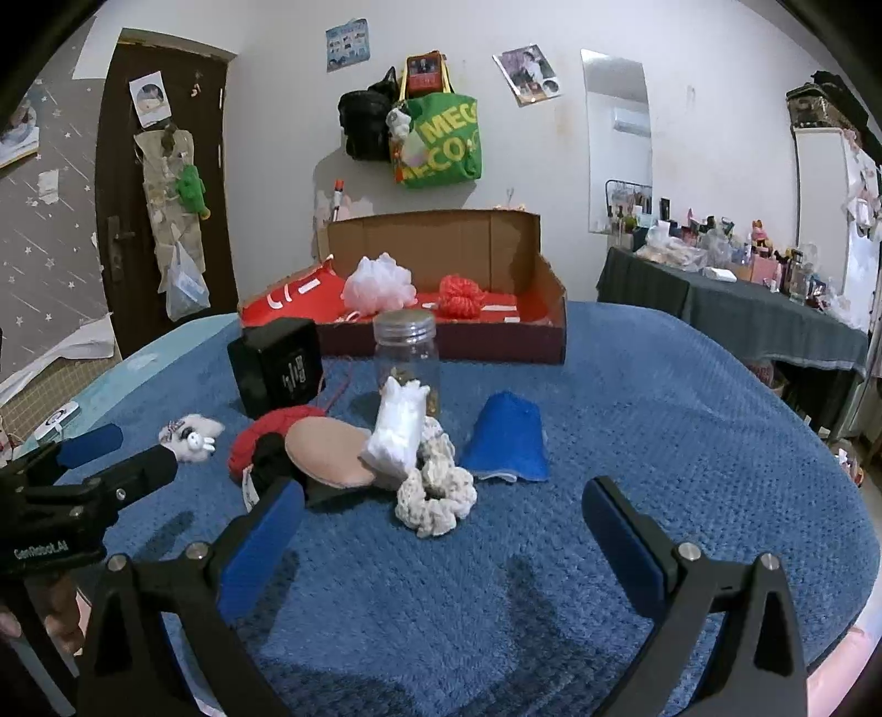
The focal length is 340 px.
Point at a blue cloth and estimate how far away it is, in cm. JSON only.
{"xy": [507, 439], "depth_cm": 20.0}
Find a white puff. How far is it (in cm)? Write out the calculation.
Location: (378, 287)
Edges: (343, 291), (411, 276)
Size in pixels = √((411 - 343)² + (291 - 276)²) = 70 px
Actual size ≈ 9.4 cm
Distance = focal length × actual size / size in pixels = 340 × 9.4 / 70 = 45.7 cm
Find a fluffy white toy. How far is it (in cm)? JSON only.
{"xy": [191, 436], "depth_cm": 20.3}
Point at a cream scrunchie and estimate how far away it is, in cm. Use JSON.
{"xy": [436, 494], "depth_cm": 16.4}
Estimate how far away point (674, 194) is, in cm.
104.4
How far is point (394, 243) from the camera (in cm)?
52.5
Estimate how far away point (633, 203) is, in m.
1.115
